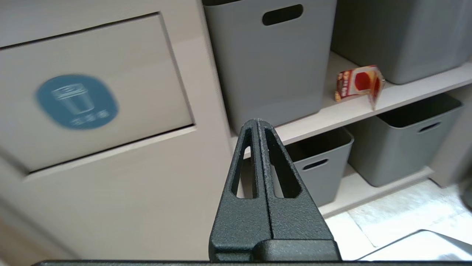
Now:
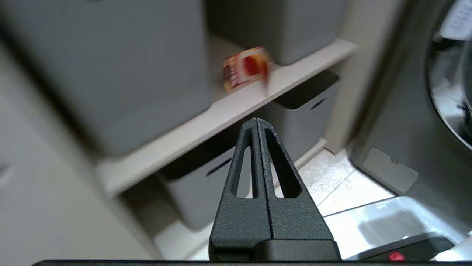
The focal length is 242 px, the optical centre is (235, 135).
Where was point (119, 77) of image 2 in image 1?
[262, 77]
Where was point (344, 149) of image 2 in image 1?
[456, 185]
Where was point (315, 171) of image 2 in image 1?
[411, 198]
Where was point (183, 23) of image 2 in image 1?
[316, 42]
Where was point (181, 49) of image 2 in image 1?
[309, 61]
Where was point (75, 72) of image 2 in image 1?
[238, 70]
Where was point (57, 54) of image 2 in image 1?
[233, 58]
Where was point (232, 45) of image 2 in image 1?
[348, 62]
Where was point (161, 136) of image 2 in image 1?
[276, 127]
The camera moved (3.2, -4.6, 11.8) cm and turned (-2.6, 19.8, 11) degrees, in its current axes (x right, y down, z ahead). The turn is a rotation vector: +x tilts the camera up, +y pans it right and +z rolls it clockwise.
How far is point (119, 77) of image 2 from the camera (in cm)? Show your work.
In image 1: (262, 77)
Lens distortion: small
With the camera's turn undone = (262, 77) rotated by (2.6, -19.8, -11) degrees = (164, 67)
Disparity in x = 164 - 119 = 45 px
Pixels from centre = 164 - 235 = -71 px
Depth = (focal length · move right - pixels from centre · move ahead) / disparity = (242 · 3.2 - (-71) · 11.8) / 45 = (774.4 - (-837.8)) / 45 = 1612.2 / 45 = 35.8 cm
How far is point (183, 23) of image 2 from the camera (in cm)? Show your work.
In image 1: (316, 42)
Lens distortion: small
With the camera's turn undone = (316, 42) rotated by (2.6, -19.8, -11) degrees = (211, 28)
Disparity in x = 211 - 183 = 28 px
Pixels from centre = 211 - 235 = -24 px
Depth = (focal length · move right - pixels from centre · move ahead) / disparity = (242 · 3.2 - (-24) · 11.8) / 28 = (774.4 - (-283.2)) / 28 = 1057.6 / 28 = 37.8 cm
